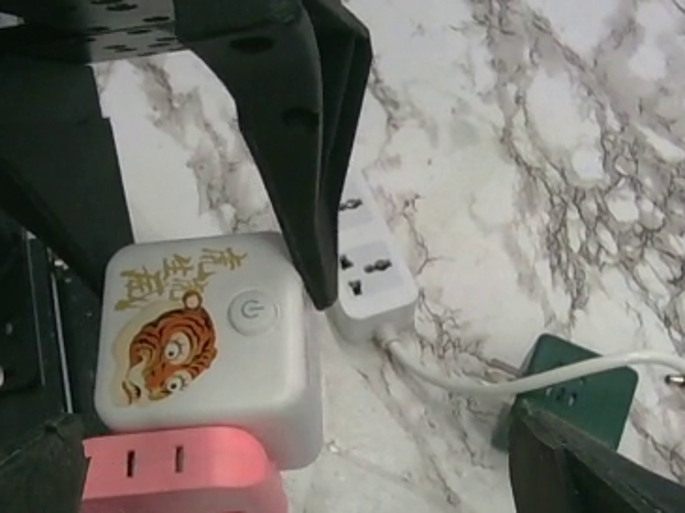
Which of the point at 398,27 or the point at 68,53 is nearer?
the point at 68,53

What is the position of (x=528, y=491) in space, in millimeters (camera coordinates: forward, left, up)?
(131, -34, -43)

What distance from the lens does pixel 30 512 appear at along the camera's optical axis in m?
0.117

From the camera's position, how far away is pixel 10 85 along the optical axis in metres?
0.187

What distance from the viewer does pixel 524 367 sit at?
0.408 metres

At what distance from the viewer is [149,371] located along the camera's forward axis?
0.192 meters

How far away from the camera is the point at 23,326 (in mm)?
447

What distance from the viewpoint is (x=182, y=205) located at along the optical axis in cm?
51.2

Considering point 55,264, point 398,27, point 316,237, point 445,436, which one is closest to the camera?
point 316,237

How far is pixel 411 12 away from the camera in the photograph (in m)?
0.632

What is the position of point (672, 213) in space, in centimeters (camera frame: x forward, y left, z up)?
(52.8, -23.4, 3.0)

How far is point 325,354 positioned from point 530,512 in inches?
12.87

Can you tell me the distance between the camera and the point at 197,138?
54.7cm

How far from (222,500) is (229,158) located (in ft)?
1.240

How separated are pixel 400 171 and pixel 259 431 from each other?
367 millimetres

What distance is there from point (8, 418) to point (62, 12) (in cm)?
33.4

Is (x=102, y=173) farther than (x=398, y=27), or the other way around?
(x=398, y=27)

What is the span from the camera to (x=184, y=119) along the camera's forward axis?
1.822 feet

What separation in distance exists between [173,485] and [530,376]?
0.245 metres

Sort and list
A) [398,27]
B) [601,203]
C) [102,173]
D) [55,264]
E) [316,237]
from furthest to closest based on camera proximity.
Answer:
1. [398,27]
2. [601,203]
3. [55,264]
4. [102,173]
5. [316,237]

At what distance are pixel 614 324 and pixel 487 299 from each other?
0.274 ft

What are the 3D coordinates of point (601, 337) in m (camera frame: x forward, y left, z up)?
(0.469, -0.166, -0.052)

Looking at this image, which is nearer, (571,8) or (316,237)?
(316,237)
